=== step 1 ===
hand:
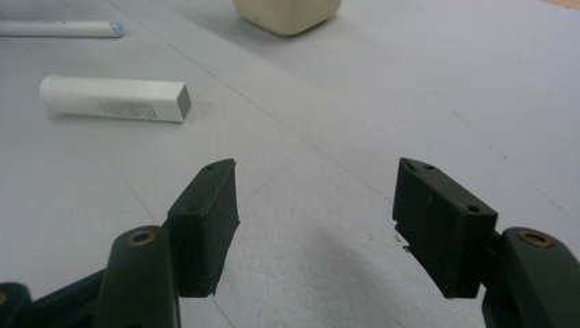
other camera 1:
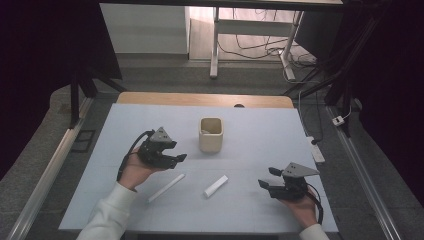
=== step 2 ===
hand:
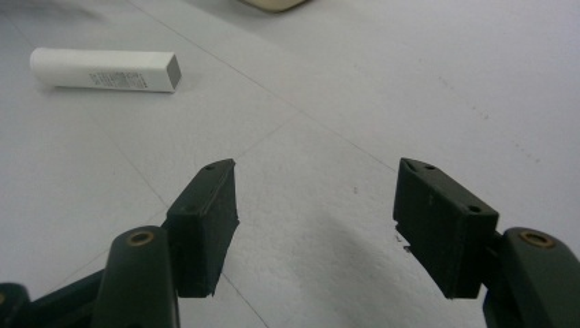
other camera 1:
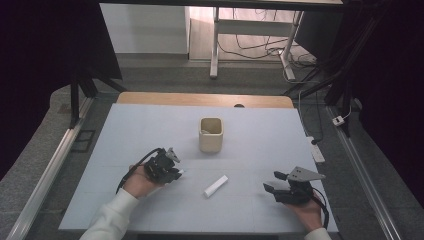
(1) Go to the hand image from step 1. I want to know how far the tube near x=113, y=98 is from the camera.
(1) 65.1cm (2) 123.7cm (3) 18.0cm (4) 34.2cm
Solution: (3)
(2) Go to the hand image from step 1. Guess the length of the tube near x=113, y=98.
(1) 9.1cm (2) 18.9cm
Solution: (1)
